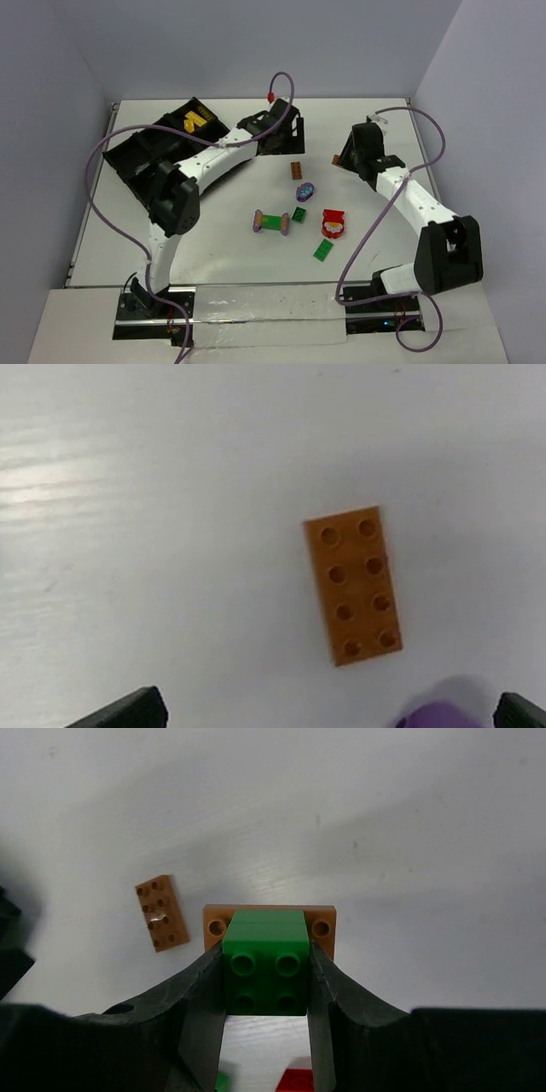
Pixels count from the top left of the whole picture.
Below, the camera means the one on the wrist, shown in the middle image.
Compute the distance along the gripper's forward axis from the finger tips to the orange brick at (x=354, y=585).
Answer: 0.099 metres
